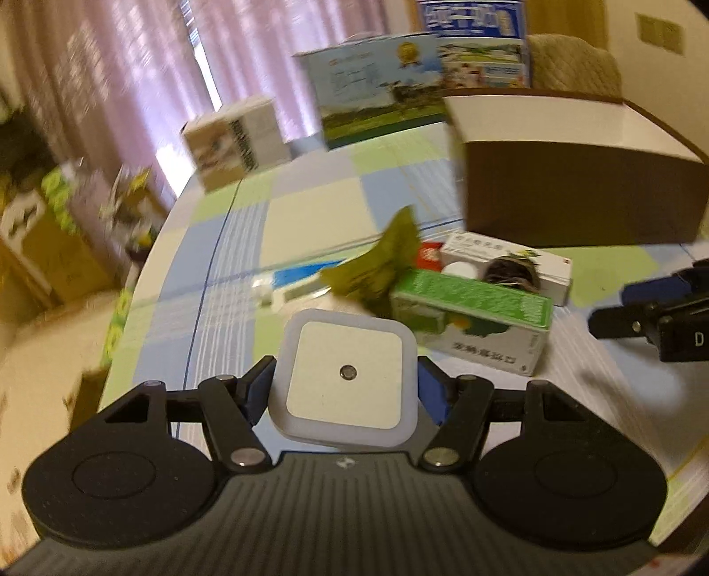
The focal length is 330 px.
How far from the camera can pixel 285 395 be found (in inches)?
4.85

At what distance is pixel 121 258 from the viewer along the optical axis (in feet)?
3.425

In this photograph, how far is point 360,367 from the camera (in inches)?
5.20

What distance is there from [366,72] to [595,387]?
600mm

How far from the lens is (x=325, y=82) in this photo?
0.522 m

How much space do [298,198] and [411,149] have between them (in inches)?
8.87

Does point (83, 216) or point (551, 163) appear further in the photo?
point (83, 216)

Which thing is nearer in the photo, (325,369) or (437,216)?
(325,369)

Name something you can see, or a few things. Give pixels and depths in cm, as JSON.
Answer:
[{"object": "small box", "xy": [235, 142], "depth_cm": 54.6}, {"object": "olive-green pouch", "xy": [386, 261], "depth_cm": 23.6}, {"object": "checked tablecloth", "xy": [310, 212], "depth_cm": 45.3}, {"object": "green box", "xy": [474, 314], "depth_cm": 20.5}, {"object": "white square night light", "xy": [348, 376], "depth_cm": 13.0}]

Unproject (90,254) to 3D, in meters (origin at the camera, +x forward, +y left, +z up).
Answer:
(0.867, 0.856, 0.095)

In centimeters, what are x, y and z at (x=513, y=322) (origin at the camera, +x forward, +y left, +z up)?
(19.2, -10.8, -2.5)

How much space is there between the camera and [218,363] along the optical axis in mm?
290

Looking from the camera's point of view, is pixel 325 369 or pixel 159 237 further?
pixel 159 237

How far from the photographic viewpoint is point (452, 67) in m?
0.582

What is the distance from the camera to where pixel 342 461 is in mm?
60

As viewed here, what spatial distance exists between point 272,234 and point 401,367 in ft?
1.108

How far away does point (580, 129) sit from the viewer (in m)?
0.398

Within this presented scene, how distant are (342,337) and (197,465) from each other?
91 millimetres
